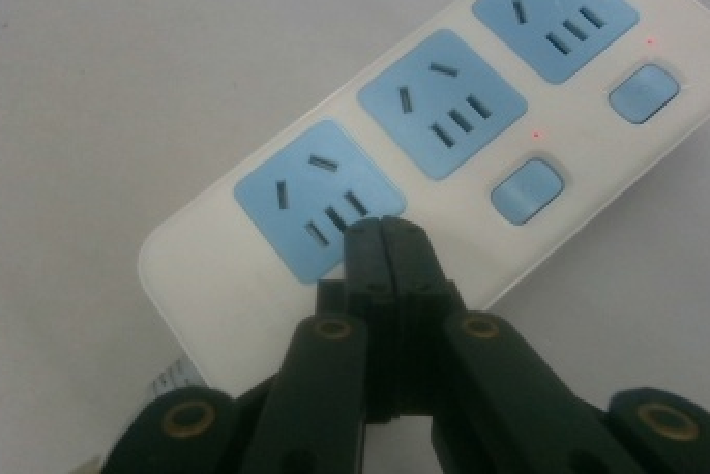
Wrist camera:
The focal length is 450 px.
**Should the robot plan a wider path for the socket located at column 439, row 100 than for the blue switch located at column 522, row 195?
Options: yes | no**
yes

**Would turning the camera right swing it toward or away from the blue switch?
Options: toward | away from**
toward

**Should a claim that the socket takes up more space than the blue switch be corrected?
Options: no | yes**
no

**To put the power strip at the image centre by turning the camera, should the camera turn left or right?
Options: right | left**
right

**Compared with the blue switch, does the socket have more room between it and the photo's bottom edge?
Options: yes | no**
yes

